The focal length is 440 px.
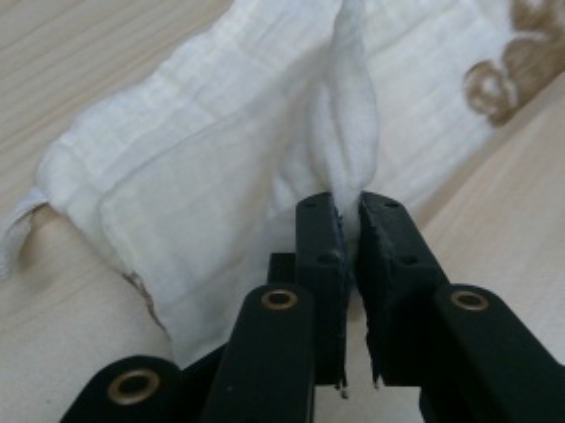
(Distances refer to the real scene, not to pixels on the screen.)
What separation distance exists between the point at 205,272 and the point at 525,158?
0.392 feet

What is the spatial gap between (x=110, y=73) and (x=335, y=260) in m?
0.125

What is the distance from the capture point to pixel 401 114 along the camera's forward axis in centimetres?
12.1

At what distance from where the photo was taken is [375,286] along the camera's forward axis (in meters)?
0.084

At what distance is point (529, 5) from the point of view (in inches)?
5.49

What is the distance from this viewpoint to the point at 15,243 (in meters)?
0.137

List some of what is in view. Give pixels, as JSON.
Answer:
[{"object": "cloth", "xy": [284, 132]}]

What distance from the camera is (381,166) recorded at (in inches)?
4.60

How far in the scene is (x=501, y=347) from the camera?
59mm

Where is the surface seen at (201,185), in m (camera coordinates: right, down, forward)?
(-0.024, -0.008, 0.132)

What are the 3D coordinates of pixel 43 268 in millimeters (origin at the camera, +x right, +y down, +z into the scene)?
(-71, 17, 134)

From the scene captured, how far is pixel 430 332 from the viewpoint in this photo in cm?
7.2

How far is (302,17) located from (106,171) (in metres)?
0.099

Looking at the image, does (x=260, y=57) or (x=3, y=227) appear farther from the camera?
(x=260, y=57)

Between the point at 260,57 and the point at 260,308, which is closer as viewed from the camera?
the point at 260,308

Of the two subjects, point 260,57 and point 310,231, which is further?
point 260,57

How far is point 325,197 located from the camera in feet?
0.350

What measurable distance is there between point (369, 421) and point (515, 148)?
0.107 metres
